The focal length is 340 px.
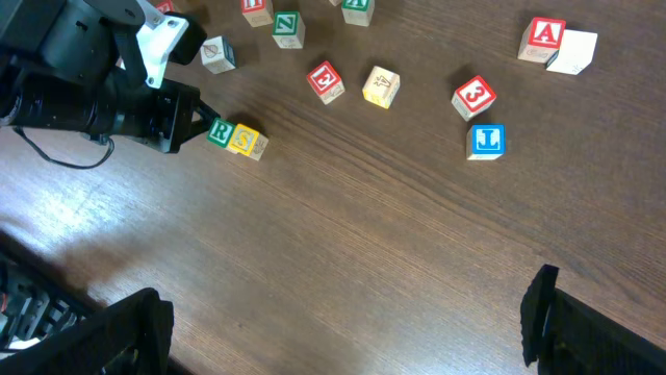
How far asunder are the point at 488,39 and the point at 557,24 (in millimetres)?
66

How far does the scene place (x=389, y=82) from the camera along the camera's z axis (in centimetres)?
36.5

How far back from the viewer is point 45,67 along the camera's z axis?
219mm

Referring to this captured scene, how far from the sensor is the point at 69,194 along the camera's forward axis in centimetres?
46.8

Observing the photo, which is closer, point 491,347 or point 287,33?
point 491,347

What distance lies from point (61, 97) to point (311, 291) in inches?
11.51

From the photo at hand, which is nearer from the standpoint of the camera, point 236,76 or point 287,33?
point 287,33

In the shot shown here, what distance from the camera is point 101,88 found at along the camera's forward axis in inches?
10.45

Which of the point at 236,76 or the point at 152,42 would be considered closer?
the point at 152,42

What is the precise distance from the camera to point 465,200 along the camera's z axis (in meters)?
0.366

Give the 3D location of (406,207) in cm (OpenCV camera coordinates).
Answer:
(8.5, 2.4, 37.8)

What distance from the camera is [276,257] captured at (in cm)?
40.1

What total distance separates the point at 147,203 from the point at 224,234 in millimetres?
119

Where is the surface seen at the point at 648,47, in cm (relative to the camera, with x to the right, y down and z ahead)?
(33.2, -14.5, 35.0)

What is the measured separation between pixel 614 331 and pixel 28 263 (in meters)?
0.631

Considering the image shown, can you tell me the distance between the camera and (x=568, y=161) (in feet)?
1.152

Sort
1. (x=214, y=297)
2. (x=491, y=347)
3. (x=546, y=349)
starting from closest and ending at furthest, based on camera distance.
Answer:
1. (x=546, y=349)
2. (x=491, y=347)
3. (x=214, y=297)

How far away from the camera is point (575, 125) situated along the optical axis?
354 millimetres

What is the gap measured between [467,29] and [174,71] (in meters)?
0.377

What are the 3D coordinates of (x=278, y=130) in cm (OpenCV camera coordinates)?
(-6.4, -6.9, 41.7)

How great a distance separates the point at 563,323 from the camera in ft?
0.249

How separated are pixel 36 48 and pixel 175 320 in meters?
0.221

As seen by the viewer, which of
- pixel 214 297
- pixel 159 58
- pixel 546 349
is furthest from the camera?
pixel 214 297
